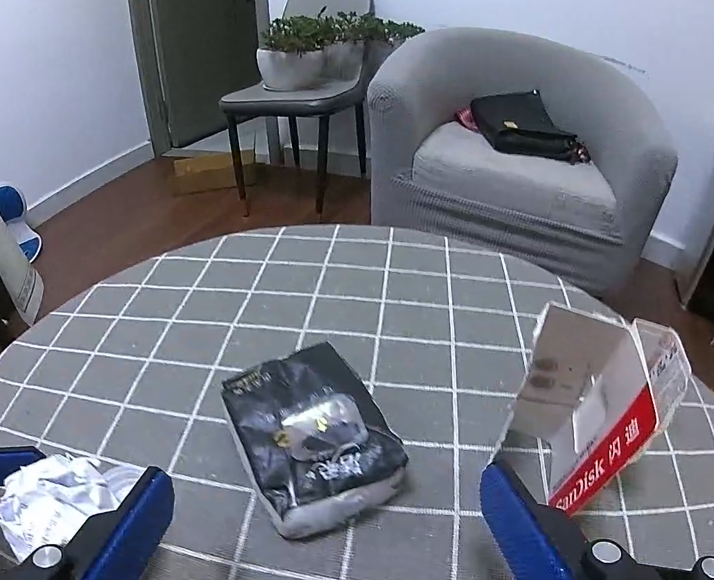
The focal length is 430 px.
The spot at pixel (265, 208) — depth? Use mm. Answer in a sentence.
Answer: From the lens, the spot at pixel (265, 208) is about 1536 millimeters away.
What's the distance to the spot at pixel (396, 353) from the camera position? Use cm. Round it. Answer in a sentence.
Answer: The camera is separated from the spot at pixel (396, 353) by 22 centimeters.
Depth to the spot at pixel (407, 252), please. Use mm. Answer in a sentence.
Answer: Looking through the camera, the spot at pixel (407, 252) is about 300 millimeters away.
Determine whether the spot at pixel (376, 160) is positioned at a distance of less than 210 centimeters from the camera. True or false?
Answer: true
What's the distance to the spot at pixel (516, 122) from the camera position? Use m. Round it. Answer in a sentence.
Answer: The distance between the lens and the spot at pixel (516, 122) is 1.03 meters.
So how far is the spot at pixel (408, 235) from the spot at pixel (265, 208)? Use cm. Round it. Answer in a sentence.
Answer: As the crow flies, the spot at pixel (408, 235) to the spot at pixel (265, 208) is 130 centimeters.
